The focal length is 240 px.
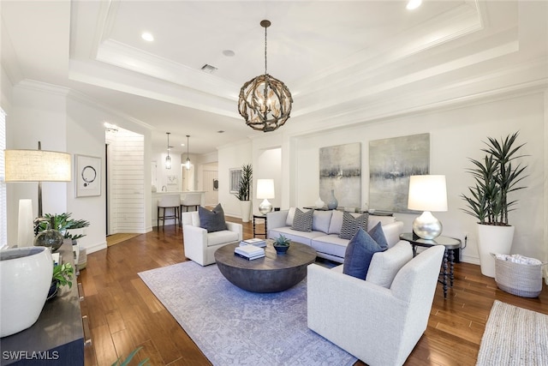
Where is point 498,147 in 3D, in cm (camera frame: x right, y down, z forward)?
(301, -47, 321)

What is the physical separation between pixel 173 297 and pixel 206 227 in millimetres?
1421

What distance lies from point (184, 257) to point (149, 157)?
344cm

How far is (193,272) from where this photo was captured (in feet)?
11.4

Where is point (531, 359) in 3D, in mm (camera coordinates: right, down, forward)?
(1919, 1315, 1788)

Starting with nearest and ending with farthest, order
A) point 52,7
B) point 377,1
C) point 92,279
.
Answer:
point 52,7 → point 377,1 → point 92,279

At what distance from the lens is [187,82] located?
14.2 ft

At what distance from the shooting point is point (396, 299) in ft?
5.11

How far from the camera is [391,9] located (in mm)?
2691

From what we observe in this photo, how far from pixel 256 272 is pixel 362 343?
117 centimetres

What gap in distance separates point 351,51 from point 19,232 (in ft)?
14.0

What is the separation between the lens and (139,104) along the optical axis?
4539 millimetres

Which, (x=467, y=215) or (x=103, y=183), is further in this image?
(x=103, y=183)

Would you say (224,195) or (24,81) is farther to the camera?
(224,195)

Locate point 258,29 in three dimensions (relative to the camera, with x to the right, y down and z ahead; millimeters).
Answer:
(-202, -1950, 3051)

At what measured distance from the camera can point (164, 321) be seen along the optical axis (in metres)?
2.31

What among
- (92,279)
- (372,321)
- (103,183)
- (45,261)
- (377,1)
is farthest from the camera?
(103,183)

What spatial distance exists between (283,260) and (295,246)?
1.90 feet

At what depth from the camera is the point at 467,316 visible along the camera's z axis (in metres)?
2.36

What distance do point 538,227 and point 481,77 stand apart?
220cm

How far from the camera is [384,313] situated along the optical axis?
5.28ft

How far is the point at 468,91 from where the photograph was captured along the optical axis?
3516 mm

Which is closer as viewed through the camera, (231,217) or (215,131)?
(215,131)
